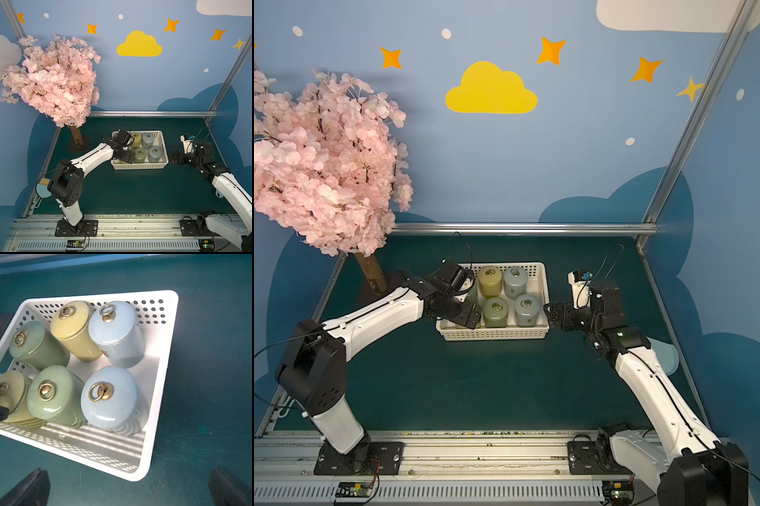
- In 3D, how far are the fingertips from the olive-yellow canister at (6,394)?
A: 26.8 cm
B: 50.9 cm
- A
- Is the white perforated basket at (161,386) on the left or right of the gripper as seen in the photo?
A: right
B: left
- A
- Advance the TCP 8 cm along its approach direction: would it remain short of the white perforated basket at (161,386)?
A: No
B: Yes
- B
